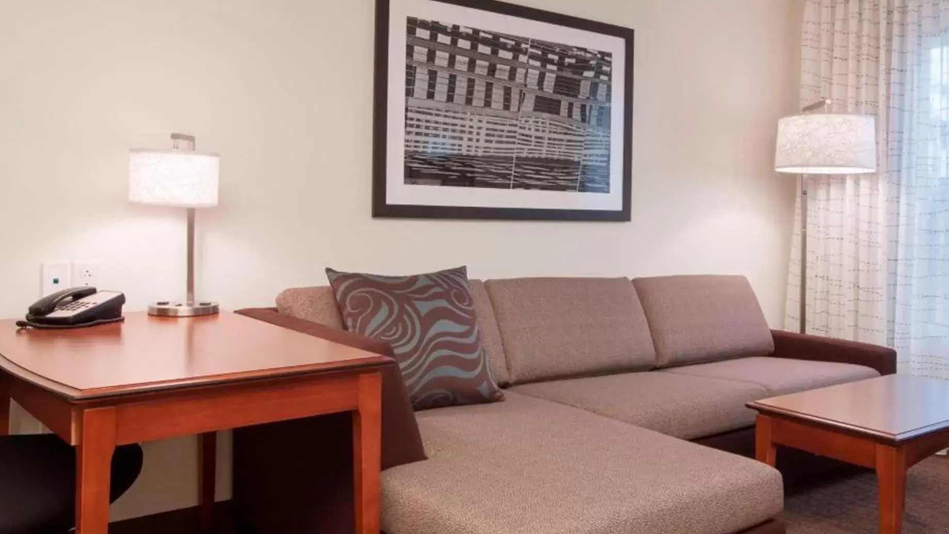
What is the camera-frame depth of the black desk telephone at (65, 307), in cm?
220.7
